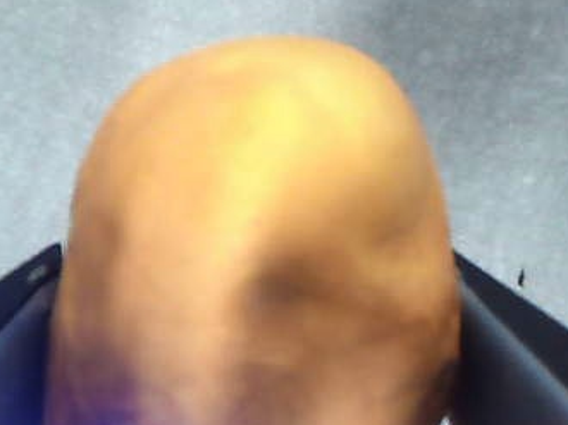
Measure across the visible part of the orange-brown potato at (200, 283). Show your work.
Physical span: about 5.4 cm
Edge pixels: (61, 283), (456, 283)
Span in pixels = 456 - 61 = 395 px
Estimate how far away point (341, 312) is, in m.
0.09
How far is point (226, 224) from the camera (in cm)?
8.6
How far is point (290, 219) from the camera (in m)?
0.09
